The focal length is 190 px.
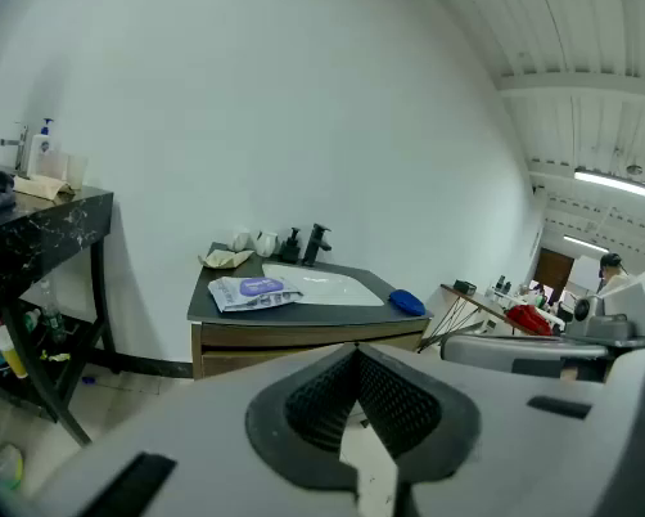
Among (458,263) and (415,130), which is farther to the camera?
(458,263)

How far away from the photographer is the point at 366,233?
99.9cm

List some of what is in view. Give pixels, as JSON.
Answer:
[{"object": "black side table", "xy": [28, 214]}]

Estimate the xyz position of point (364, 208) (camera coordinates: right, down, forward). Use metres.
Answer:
(0.208, -0.251, 0.941)

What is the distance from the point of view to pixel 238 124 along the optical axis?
1.959 feet

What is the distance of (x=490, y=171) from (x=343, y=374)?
2.20 metres

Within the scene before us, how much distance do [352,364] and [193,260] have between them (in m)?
0.80

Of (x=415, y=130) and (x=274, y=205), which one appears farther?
(x=415, y=130)

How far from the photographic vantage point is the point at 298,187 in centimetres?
77.4

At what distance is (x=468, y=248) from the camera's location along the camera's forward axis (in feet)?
5.05

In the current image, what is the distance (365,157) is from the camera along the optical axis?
0.84m

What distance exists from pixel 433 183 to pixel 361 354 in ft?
4.35

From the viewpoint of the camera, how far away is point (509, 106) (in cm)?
116.4

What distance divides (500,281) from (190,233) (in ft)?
11.56

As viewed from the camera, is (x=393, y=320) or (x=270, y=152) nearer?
(x=393, y=320)

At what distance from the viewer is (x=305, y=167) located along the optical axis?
756mm

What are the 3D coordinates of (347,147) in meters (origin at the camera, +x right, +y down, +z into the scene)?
(0.103, -0.503, 0.793)

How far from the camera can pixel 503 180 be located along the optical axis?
59.05 inches
